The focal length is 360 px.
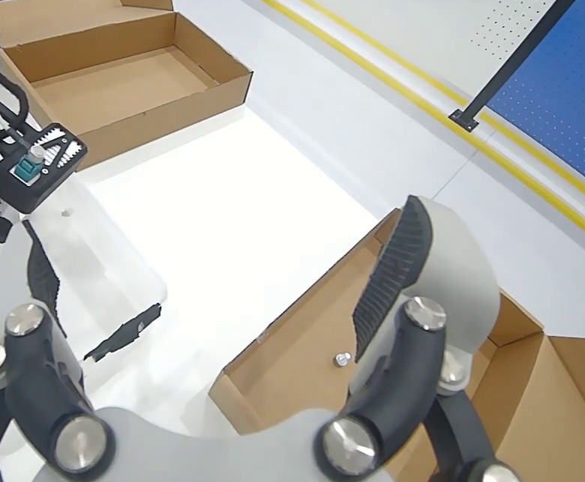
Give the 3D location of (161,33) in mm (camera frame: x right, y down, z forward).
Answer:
(-235, -370, 582)

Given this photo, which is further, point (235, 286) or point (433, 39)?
point (433, 39)

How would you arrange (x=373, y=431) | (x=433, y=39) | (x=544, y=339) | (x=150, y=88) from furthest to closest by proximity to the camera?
(x=433, y=39) → (x=150, y=88) → (x=544, y=339) → (x=373, y=431)

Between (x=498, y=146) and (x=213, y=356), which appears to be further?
(x=498, y=146)

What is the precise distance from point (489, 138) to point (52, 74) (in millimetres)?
1742

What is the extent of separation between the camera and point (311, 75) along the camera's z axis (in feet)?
5.18

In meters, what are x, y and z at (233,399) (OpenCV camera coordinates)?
(-0.049, 0.128, 0.310)

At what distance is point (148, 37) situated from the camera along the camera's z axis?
57.1 cm

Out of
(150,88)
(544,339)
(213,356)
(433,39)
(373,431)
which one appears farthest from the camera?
(433,39)

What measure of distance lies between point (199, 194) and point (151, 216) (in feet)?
0.23

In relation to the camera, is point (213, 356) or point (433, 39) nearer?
point (213, 356)

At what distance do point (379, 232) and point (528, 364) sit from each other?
20.3 centimetres

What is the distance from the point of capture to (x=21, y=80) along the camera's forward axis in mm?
387

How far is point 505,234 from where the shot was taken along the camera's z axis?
1.48m

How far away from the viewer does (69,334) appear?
0.34 meters

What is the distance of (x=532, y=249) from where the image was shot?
4.863ft

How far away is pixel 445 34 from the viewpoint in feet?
5.17

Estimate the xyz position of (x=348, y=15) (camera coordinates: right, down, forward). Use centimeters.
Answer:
(29.8, -113.2, 174.5)

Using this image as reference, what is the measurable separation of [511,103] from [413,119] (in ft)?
1.36

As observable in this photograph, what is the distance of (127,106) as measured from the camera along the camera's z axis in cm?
50.7

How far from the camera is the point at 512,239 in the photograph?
147.3cm

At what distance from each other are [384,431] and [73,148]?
268 mm

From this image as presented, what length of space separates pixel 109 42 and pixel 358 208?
48.9 centimetres
